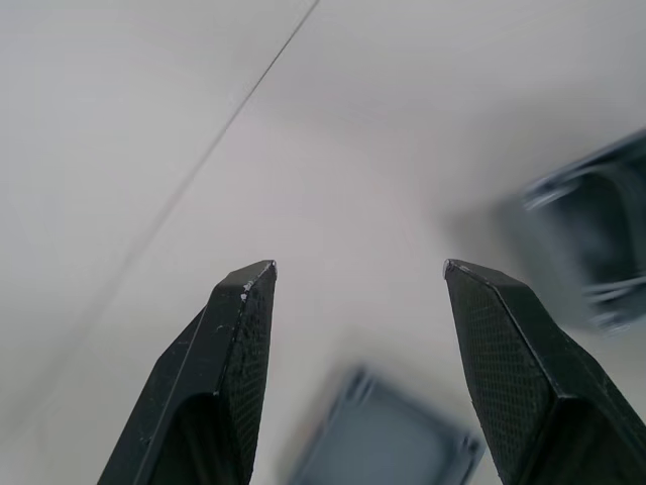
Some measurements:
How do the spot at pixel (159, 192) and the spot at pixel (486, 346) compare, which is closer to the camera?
the spot at pixel (486, 346)
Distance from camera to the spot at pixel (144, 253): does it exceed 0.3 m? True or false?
false
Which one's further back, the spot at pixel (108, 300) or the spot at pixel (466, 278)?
the spot at pixel (108, 300)
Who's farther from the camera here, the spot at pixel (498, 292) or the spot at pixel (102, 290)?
the spot at pixel (102, 290)
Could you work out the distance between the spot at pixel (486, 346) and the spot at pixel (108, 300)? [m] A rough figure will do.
0.18 m
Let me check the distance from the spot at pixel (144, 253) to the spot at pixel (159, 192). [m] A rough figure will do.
0.03 m
